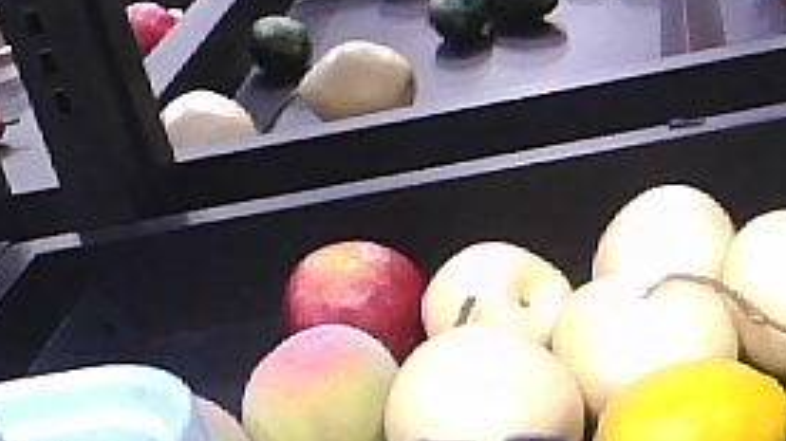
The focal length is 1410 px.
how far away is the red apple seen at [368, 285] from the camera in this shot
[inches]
That's 28.5 inches.
